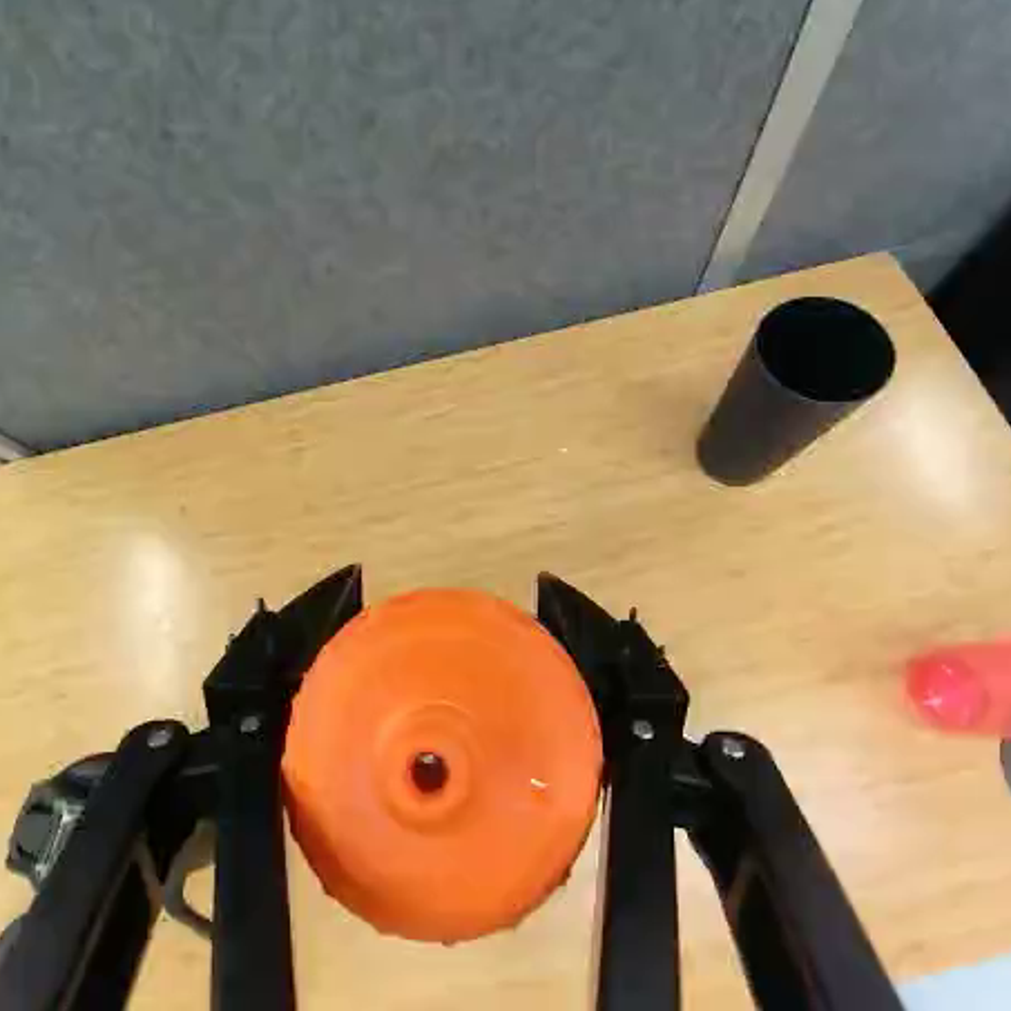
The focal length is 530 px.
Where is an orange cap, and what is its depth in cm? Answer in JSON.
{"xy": [396, 704], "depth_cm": 11.3}
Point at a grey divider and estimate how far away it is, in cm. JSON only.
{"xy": [103, 186], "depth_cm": 39.5}
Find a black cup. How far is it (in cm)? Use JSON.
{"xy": [817, 358], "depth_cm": 41.7}
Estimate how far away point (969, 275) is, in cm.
67.6
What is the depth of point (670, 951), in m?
0.08
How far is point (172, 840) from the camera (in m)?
0.12
